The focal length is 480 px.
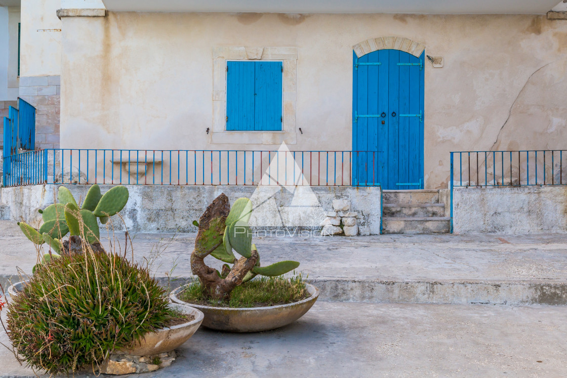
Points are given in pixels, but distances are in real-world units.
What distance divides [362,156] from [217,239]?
5945 mm

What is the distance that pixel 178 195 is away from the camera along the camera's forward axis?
7418 millimetres

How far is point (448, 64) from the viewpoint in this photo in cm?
845

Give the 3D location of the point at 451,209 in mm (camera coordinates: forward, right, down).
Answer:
(7355, 2583, 319)

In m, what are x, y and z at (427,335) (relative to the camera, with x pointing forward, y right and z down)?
(2.98, 0.90, 0.91)

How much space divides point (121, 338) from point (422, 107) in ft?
24.0

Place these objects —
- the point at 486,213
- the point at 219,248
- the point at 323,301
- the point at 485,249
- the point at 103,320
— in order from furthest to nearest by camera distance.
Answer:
the point at 486,213 > the point at 485,249 > the point at 323,301 > the point at 219,248 > the point at 103,320

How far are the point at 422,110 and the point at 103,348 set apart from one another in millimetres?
7372

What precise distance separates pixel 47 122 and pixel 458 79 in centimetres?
863

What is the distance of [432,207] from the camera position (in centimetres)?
768

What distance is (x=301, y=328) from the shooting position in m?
3.12

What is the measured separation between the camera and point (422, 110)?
845cm

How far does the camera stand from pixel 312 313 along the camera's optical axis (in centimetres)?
356

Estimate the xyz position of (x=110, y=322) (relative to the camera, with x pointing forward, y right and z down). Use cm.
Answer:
(221, -80, 61)

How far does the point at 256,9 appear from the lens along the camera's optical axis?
327 inches

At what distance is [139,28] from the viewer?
27.8 ft

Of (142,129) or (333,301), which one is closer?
(333,301)

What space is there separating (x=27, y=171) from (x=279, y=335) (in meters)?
7.20

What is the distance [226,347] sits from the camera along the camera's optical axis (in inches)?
108

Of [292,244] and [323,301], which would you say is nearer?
[323,301]

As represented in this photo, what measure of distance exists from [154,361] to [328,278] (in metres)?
1.94

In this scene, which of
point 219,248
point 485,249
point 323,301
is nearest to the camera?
point 219,248

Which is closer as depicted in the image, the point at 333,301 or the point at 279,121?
the point at 333,301
